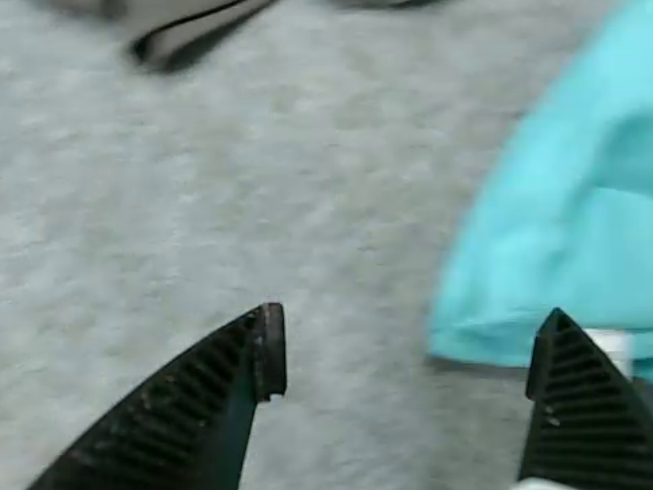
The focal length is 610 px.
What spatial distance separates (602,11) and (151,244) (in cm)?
17.9

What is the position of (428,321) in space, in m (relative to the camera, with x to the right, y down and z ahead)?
(0.034, 0.025, 0.207)

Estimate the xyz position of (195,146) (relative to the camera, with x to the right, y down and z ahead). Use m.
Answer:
(-0.045, -0.034, 0.208)

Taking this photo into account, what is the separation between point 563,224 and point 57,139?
16.8 centimetres

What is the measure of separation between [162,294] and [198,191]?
0.036 meters

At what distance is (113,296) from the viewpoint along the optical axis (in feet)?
0.664

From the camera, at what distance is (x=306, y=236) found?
0.679 ft

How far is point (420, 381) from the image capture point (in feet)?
0.672

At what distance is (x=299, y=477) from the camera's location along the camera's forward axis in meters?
0.200

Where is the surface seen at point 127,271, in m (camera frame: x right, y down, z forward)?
(-0.067, 0.009, 0.203)

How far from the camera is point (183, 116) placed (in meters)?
0.209

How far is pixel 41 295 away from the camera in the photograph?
0.661 ft

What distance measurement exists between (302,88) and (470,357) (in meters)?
0.106

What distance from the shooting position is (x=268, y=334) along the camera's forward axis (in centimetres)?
12.3

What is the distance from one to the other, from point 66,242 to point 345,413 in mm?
109

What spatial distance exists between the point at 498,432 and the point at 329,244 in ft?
0.271

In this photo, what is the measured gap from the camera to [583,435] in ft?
0.303

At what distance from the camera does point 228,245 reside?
0.206 meters
